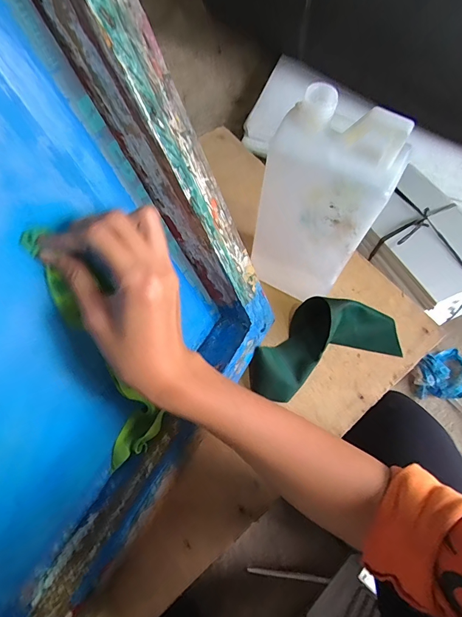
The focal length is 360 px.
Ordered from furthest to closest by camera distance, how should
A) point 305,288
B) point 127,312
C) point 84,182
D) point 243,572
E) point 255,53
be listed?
point 255,53
point 243,572
point 305,288
point 84,182
point 127,312

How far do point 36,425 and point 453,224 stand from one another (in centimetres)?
74.6

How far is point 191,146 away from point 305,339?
0.774 feet

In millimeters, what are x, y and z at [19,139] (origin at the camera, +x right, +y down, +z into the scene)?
(-116, -93, 198)

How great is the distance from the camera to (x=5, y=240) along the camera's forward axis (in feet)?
0.68

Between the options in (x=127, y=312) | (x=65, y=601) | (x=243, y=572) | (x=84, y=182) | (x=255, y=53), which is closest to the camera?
(x=127, y=312)

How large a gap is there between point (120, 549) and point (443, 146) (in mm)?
1184

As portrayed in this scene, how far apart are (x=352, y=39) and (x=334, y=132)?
5.066ft

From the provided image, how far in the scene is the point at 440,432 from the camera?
0.38m

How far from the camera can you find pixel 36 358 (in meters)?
0.24

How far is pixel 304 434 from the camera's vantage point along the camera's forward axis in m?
0.28

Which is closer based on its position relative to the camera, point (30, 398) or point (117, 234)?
point (117, 234)

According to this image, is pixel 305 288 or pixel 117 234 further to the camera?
pixel 305 288

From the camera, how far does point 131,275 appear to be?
0.667 feet

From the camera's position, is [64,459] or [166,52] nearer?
[64,459]

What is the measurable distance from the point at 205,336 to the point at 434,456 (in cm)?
27.1

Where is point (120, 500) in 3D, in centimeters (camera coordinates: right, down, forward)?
(-8.9, 15.5, 29.1)

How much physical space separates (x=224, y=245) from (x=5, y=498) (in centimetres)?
23.5

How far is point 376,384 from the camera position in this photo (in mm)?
388

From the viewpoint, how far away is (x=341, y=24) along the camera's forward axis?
4.577 feet

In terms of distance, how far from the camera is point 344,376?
0.39 m

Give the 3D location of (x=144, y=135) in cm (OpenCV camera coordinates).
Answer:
(-5.3, -10.6, 22.2)

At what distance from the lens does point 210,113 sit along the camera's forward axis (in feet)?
3.70
